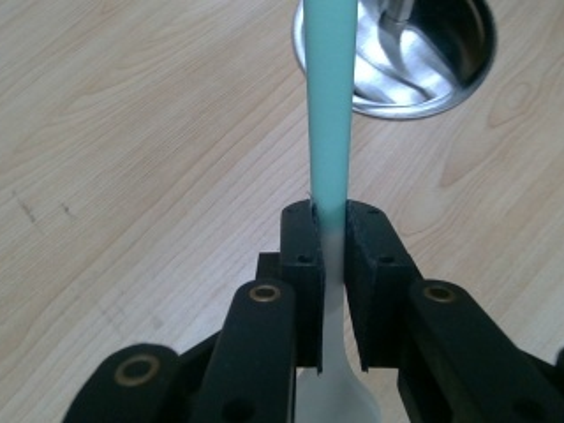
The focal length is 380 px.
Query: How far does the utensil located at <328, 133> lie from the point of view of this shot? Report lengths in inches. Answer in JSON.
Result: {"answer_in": 3.5}
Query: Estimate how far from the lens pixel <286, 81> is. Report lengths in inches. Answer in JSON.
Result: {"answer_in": 10.8}
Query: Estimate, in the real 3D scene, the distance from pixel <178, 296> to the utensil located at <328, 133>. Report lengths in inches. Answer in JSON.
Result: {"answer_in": 7.1}
